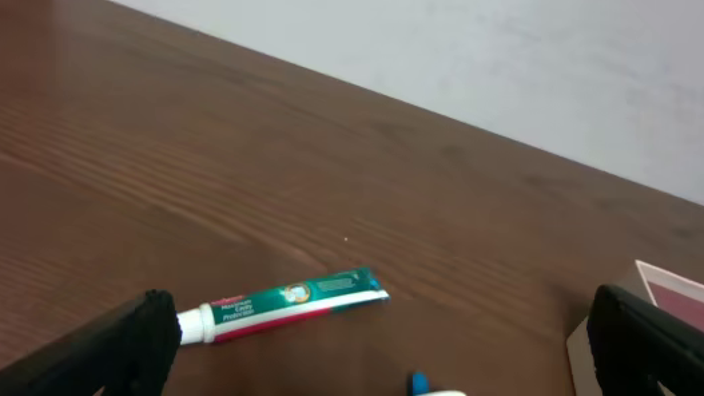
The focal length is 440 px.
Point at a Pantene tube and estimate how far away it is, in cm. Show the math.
Position in the image: (238, 316)
Opposite edges: (277, 288), (285, 323)
Span in the image = √((285 - 277)² + (323 - 288)²) = 36 px
True span ≈ 2.2 cm
Depth = focal length · true span / span in the image = 440 · 2.2 / 36 = 26.9 cm
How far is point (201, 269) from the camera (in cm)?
29.1
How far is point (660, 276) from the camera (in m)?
0.274
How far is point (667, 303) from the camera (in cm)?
28.4
